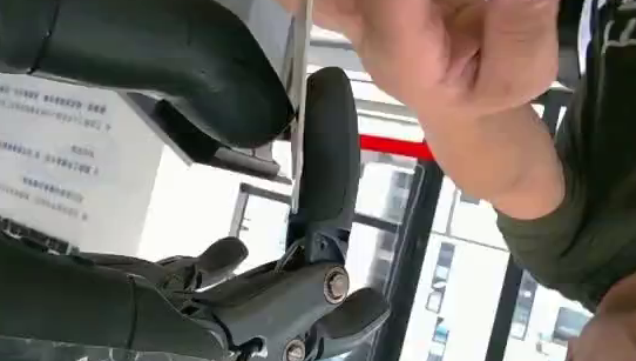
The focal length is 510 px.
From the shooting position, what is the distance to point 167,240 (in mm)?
2914

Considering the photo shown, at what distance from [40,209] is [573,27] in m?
3.065

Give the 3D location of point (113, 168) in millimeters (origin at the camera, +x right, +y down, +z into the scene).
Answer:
(-1174, -67, 2851)

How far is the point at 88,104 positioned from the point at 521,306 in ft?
9.109

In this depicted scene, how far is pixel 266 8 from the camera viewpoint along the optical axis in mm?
1221

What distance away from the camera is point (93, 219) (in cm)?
284.8

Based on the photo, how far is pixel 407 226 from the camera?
3045mm

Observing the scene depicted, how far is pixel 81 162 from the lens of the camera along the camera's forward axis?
295.5 centimetres

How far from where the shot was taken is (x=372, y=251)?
10.716 ft

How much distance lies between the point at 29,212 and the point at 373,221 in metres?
2.153

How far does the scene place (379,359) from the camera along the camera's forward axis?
2988 mm

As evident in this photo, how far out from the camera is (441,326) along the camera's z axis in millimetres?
2999

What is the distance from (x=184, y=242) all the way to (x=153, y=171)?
0.551 meters

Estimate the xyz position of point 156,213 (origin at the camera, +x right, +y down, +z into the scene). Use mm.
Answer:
(-898, 182, 2782)

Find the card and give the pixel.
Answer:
[303, 53]
